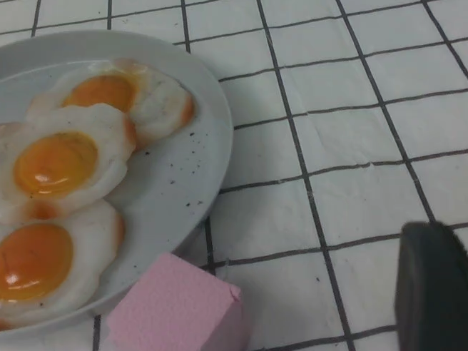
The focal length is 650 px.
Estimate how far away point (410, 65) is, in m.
0.35
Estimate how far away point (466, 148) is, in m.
0.30
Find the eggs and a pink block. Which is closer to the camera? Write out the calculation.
Eggs: pixel (51, 162), depth ≈ 29.9 cm
Pink block: pixel (174, 312), depth ≈ 22.0 cm
Comparison: 22.0 < 29.9
Closer to the camera: pink block
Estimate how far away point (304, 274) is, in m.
0.26
